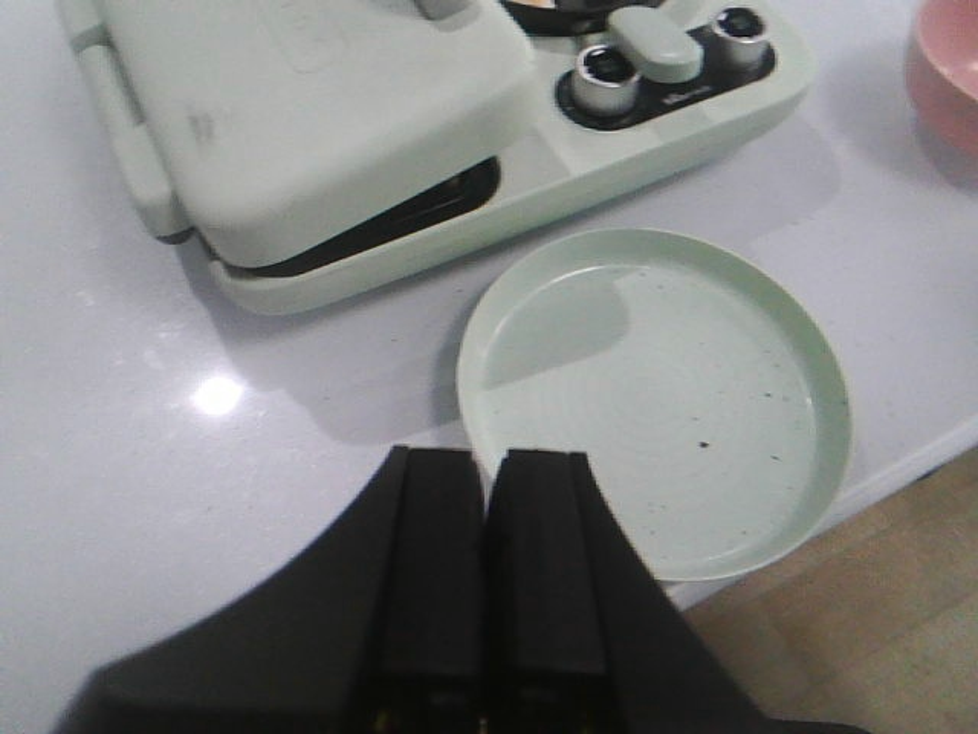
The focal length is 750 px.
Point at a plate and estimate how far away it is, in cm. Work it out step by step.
Location: (644, 350)
Edge pixels: (489, 288), (831, 500)
Size in pixels = √((831 - 489)² + (500 - 288)²) = 402 px
Actual size ≈ 18.5 cm
Depth = focal length · actual size / size in pixels = 750 · 18.5 / 402 = 34.5 cm
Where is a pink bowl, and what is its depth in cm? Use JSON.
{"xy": [945, 110], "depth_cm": 41.1}
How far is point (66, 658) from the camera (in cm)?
30.6
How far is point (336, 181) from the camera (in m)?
0.306
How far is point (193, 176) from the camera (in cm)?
30.9
